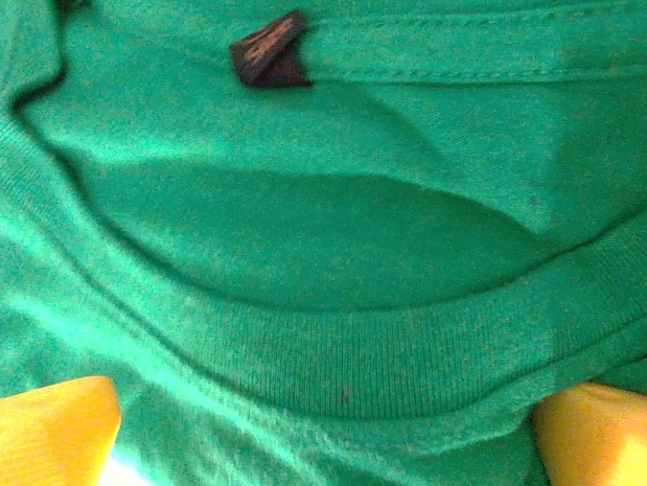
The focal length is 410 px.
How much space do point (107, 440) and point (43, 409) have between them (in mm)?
21

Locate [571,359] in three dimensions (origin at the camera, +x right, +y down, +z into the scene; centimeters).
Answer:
(5.1, 2.4, 8.4)

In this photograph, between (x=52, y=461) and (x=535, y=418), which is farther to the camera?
(x=535, y=418)

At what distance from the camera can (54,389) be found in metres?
0.082

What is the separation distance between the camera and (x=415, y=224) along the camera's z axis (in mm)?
99

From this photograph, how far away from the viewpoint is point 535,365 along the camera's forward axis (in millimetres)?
85

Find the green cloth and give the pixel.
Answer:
[337,221]

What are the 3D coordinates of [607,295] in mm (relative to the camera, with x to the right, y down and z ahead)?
(61, 11, 87)

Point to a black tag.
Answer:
[270,51]

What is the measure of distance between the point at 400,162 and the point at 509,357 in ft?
0.163

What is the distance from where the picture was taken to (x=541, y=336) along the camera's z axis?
86 millimetres

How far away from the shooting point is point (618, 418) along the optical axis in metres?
0.070

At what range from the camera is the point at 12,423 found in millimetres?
69

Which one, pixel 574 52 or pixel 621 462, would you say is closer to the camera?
pixel 621 462

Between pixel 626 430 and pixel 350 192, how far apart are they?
2.78 inches

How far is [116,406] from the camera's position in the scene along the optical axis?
93 millimetres

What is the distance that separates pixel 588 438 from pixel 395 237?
5.4 cm

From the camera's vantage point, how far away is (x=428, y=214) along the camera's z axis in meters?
0.099
